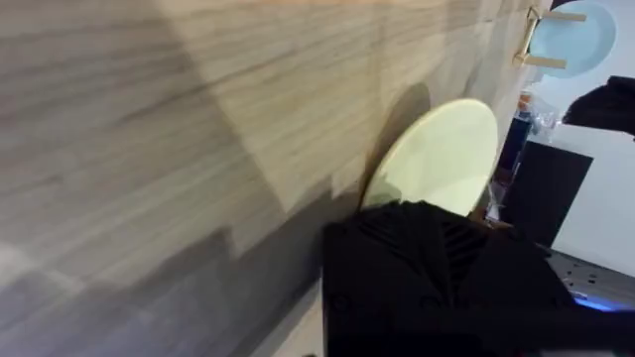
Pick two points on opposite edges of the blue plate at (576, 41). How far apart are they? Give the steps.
True size ≈ 9.7 cm
Edges: (555, 19), (596, 64)
Apparent size = √((596 − 555)² + (64 − 19)²) = 61 px
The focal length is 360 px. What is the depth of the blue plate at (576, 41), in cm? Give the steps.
Distance from the camera = focal length × true size / apparent size = 360 × 9.7 / 61 = 57.2 cm
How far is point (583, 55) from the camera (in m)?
0.574
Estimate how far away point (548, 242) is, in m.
2.284
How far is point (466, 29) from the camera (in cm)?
26.3
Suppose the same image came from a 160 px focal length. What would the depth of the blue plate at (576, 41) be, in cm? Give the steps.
Distance from the camera = focal length × true size / apparent size = 160 × 9.7 / 61 = 25.4 cm
